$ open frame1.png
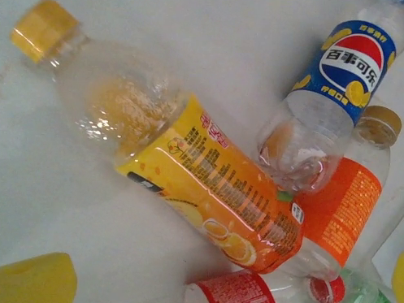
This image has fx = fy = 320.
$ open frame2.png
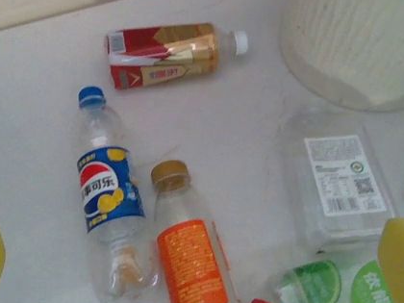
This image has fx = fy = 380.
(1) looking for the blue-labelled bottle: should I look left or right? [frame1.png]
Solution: Right.
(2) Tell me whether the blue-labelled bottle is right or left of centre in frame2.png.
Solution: Left.
